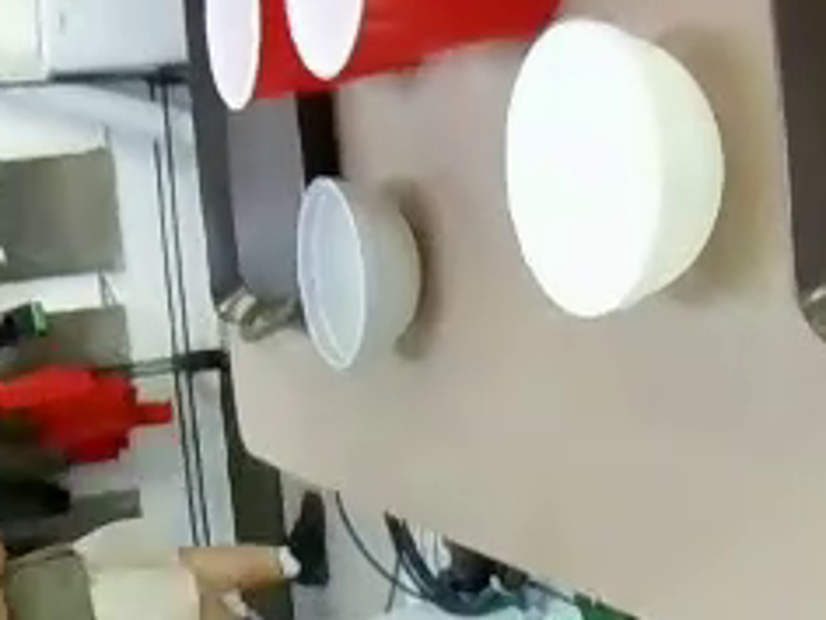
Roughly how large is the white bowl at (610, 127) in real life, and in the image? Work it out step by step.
Physical size: about 10.4 cm
Opposite edges: (616, 29), (616, 310)
Size in the image = 310 - 29 = 281 px
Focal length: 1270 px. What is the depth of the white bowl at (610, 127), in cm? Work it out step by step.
Distance = focal length * physical size / size in the image = 1270 * 10.4 / 281 = 47.0 cm
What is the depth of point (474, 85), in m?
0.649
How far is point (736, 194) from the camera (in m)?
0.470
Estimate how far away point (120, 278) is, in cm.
417.9
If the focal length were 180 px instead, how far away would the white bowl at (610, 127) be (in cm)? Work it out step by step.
Distance = focal length * physical size / size in the image = 180 * 10.4 / 281 = 6.7 cm
